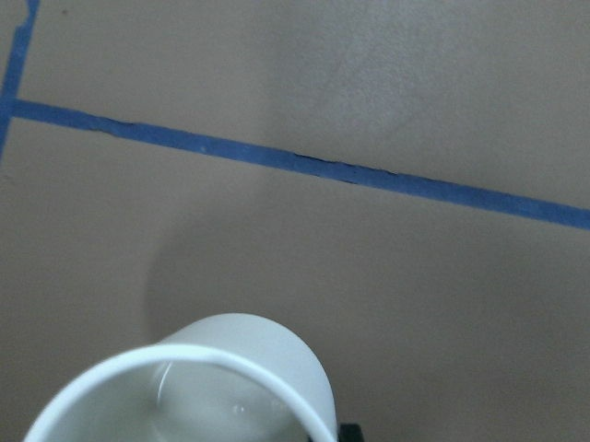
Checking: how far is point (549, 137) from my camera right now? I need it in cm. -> It's about 21.9 centimetres away.
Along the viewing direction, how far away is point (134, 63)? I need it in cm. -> Estimated at 23.4 centimetres.
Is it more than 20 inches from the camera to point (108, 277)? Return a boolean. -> false
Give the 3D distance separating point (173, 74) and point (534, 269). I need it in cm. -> About 21.6 centimetres apart.
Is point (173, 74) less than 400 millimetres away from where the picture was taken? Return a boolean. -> true
